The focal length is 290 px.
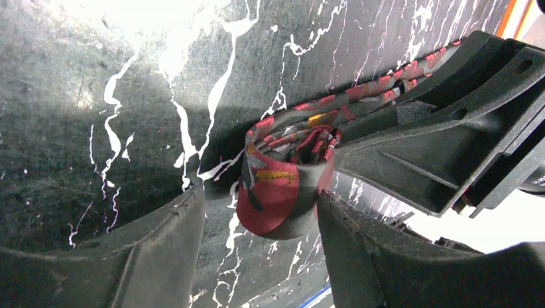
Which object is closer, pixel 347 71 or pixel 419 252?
pixel 419 252

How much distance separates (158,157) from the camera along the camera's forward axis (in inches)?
5.02

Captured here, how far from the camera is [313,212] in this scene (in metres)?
0.152

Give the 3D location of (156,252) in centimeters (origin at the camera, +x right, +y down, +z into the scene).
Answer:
(-3.3, 2.8, 8.1)

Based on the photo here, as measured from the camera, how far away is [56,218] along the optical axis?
10.6 centimetres

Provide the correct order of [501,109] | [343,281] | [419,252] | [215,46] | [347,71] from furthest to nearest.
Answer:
[347,71], [501,109], [215,46], [343,281], [419,252]

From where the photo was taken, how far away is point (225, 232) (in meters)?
0.183

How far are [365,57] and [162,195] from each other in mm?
183

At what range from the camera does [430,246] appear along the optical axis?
0.241ft

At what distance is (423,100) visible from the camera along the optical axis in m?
0.193

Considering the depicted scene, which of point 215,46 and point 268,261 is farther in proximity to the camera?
point 268,261

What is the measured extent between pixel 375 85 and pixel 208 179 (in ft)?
0.548

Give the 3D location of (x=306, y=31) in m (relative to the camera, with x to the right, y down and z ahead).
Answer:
(0.020, -0.071, 0.167)

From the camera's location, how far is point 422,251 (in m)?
0.067

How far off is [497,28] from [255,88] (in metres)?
0.566

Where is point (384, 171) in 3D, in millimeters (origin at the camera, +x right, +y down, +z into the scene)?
(72, 11, 185)

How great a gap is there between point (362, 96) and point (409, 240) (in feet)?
0.559

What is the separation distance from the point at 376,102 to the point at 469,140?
0.090 metres

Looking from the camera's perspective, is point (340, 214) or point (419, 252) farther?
point (340, 214)

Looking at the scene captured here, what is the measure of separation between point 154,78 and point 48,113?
0.038 meters

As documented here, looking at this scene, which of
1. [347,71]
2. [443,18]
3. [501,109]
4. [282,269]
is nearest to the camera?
[501,109]

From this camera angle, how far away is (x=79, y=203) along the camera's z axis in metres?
0.110

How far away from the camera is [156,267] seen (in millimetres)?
82
